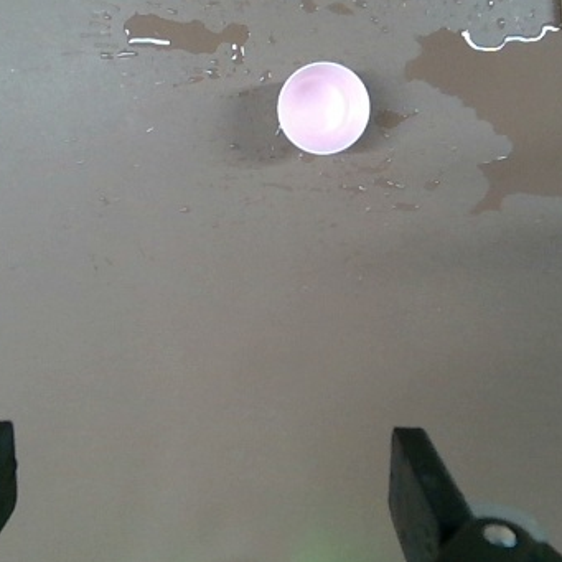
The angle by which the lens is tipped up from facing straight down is 16 degrees.
